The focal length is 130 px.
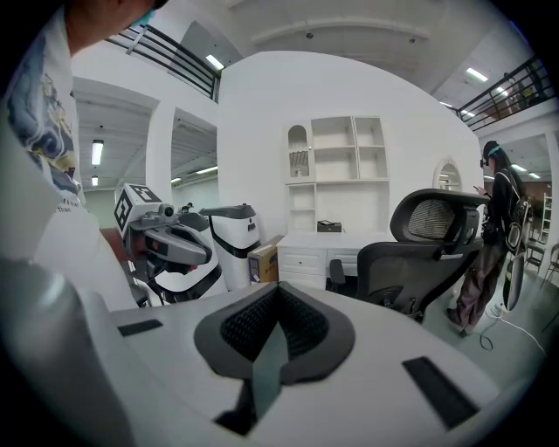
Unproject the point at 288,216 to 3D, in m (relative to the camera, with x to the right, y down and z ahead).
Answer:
(0.083, -0.029, 1.353)

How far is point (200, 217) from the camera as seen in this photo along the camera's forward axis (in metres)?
0.795

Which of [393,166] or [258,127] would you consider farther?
[258,127]

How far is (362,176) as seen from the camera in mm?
1224

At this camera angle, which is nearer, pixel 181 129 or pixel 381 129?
pixel 381 129

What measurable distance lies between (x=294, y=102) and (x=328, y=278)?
1.893 meters

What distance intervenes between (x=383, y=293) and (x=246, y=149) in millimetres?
1894

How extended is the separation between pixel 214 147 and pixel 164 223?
362.9cm

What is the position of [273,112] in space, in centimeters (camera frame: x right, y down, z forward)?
(-8.5, -133.5, 136.7)

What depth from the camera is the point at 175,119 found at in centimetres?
124.6

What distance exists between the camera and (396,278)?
335 millimetres

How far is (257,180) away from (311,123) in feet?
2.909

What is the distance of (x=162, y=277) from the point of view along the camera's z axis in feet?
1.660

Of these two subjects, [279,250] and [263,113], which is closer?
[279,250]

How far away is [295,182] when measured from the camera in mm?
1245

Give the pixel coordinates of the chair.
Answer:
(428,250)

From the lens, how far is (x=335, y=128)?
118.5 cm

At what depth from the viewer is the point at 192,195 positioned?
508.7 cm
